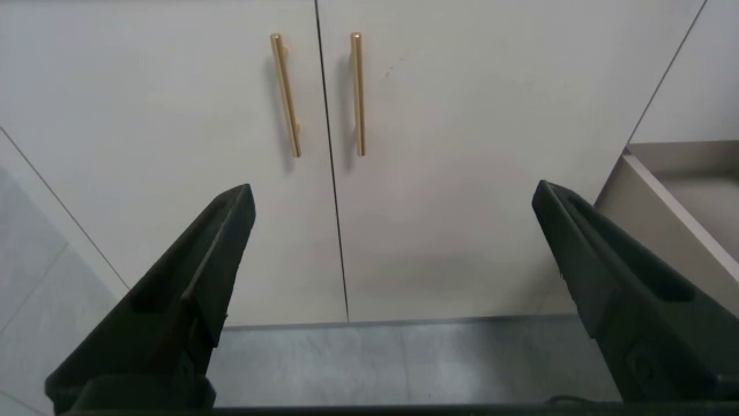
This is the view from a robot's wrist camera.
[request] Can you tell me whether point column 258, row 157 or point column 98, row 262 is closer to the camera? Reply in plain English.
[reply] point column 258, row 157
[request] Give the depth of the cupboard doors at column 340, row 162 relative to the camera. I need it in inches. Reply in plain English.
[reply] Looks like 18.7 inches.
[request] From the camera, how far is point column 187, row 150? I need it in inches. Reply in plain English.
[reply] I'd say 18.1 inches.
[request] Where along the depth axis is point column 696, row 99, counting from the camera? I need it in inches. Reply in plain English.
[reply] 17.1 inches or so.
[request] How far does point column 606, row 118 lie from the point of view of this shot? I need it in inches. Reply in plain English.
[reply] Looks like 17.6 inches.
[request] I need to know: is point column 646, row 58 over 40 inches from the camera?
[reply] no
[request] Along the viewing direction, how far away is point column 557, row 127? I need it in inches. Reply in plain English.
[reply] Its depth is about 17.8 inches.
